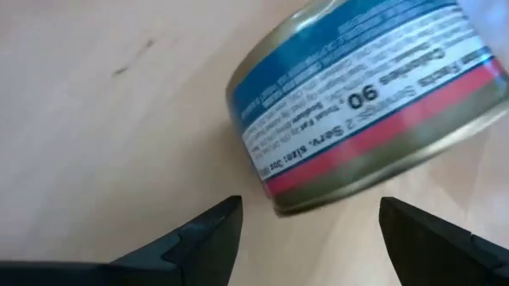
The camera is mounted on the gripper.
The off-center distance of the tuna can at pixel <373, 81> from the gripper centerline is 0.011 metres right.
